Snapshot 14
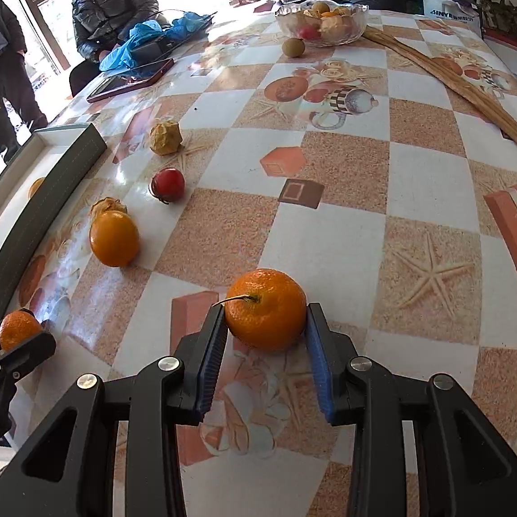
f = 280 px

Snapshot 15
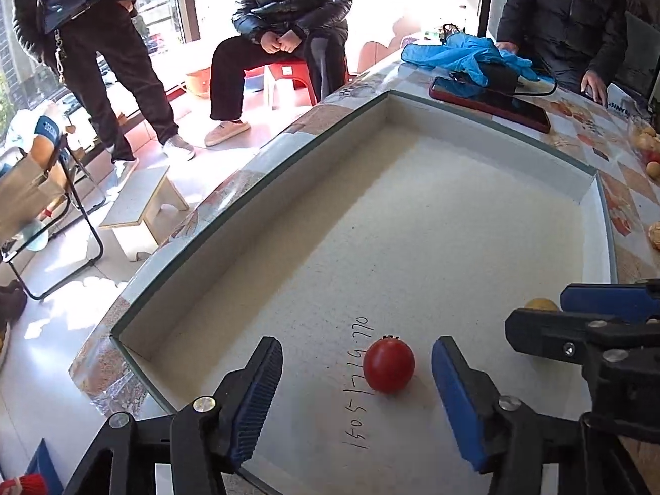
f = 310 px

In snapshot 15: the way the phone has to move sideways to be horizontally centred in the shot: left.
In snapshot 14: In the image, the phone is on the left.
